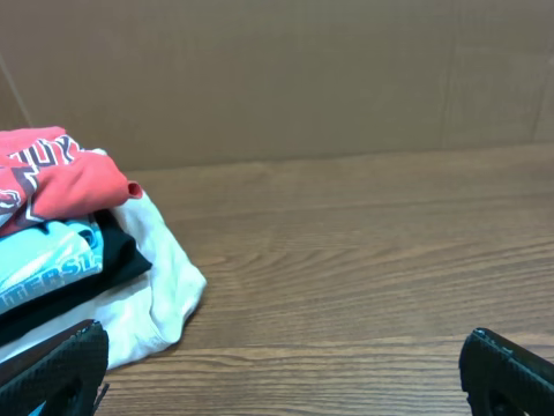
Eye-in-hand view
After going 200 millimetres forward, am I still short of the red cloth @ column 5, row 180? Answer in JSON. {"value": false}
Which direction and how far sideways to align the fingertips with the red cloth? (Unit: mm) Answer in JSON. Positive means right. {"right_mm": -196}
